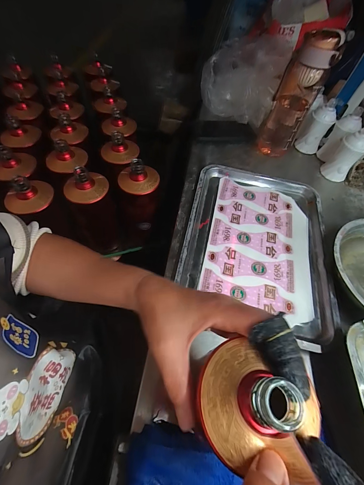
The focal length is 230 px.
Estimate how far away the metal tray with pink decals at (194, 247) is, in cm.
43.0
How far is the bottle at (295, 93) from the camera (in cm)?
49.6
